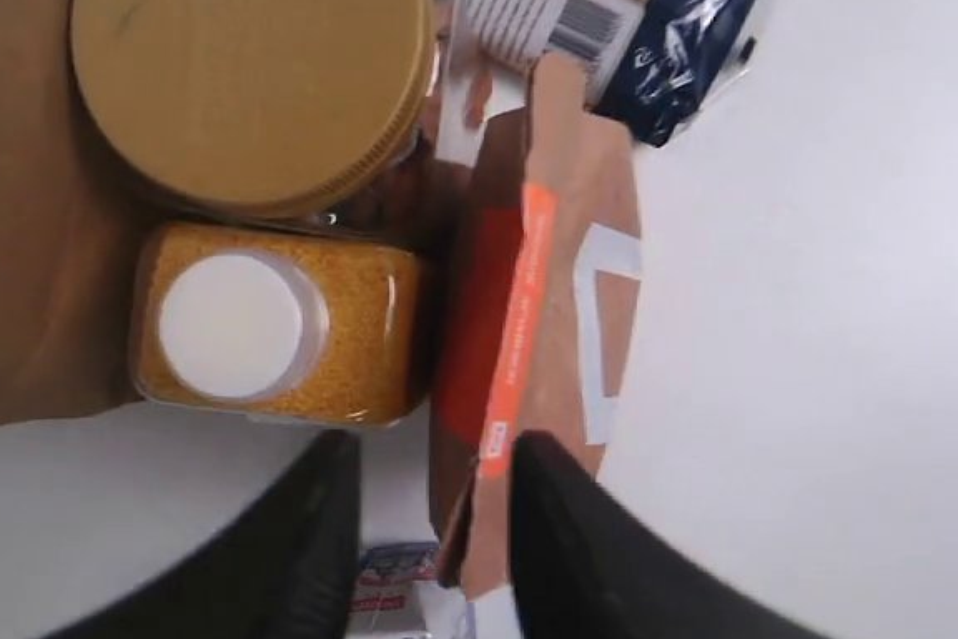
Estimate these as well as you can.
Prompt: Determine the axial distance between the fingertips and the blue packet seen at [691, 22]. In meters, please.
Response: 0.235 m

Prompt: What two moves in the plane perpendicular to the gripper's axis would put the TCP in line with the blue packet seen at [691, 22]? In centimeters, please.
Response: right by 10.4 cm / up by 6.3 cm

